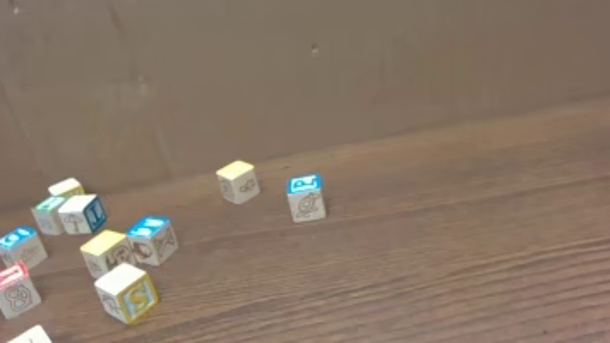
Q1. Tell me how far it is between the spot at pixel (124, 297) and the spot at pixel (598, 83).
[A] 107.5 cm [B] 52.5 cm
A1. [B] 52.5 cm

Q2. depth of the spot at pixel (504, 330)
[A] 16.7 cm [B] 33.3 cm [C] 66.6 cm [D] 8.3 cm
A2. [B] 33.3 cm

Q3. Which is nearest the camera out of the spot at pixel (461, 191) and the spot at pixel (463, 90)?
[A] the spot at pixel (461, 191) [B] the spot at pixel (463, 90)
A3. [A] the spot at pixel (461, 191)

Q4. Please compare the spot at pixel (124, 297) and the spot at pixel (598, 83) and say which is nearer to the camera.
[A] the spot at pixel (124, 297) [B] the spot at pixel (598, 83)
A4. [A] the spot at pixel (124, 297)

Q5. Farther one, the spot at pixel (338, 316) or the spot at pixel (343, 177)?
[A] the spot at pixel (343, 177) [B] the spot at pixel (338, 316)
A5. [A] the spot at pixel (343, 177)

